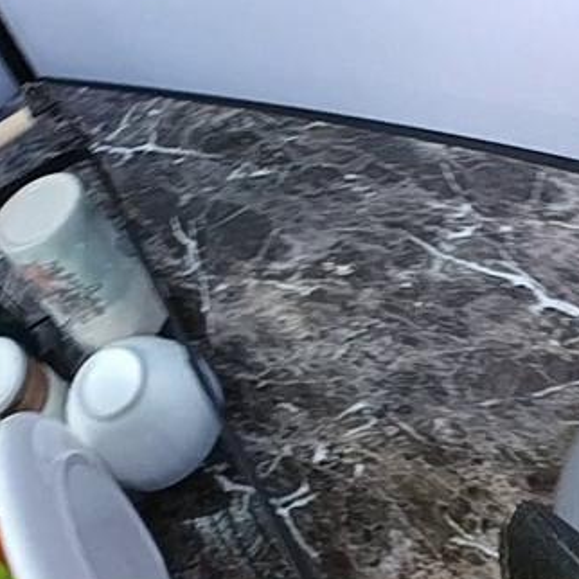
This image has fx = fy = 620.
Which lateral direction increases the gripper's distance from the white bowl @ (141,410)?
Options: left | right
right
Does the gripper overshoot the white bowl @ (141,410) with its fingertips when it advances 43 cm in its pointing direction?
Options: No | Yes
Yes
